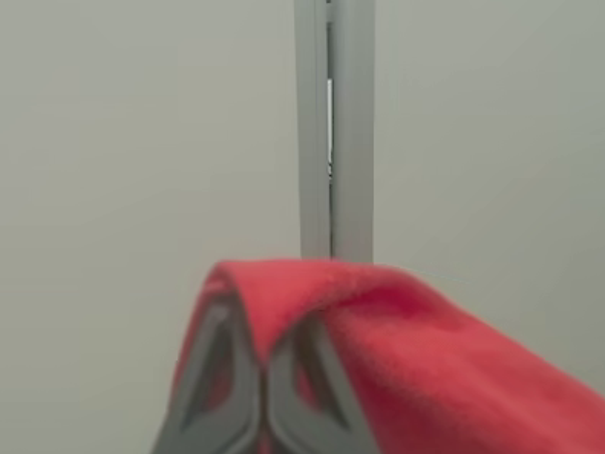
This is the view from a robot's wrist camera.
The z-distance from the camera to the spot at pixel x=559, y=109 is 0.723 meters.
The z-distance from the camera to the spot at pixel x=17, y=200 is 0.547 meters.
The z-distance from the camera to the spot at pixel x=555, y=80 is 0.715 meters.
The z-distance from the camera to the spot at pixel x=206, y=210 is 0.608 meters.
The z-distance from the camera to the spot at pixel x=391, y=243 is 0.688 meters.
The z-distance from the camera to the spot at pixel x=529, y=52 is 0.698 meters.
